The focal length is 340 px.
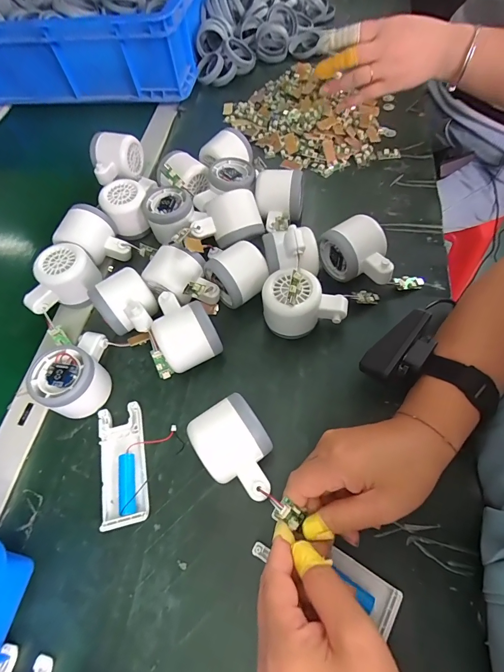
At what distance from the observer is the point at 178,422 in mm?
336

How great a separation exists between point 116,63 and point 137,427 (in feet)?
1.90

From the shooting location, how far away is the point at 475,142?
637mm

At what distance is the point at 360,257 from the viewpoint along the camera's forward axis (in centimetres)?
35.9

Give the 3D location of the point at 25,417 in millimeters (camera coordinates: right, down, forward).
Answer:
(-232, 83, 349)

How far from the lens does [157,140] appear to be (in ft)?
1.99

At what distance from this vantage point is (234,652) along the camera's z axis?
252 millimetres

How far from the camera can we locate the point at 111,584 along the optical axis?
277 mm

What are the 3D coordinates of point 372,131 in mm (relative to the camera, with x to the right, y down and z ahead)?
(177, -301, 505)

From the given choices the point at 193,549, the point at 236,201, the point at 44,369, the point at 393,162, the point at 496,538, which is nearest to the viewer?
the point at 496,538

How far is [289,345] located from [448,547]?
0.21 m

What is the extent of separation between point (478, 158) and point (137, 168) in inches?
24.27

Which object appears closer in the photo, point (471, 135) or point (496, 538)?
point (496, 538)

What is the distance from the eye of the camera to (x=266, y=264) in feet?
1.18

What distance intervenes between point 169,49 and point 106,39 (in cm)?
9.8

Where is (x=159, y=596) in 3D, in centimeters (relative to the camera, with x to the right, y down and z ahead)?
(-7.3, 20.4, 26.9)

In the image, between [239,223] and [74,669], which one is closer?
[74,669]

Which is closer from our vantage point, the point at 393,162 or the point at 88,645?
the point at 88,645

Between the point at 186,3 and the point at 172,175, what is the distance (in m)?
0.36

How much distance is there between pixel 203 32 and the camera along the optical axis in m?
0.61

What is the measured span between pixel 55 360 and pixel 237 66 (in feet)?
1.94

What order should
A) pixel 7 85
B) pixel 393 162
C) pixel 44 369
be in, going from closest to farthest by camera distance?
pixel 44 369 → pixel 393 162 → pixel 7 85

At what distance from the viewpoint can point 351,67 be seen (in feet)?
1.41
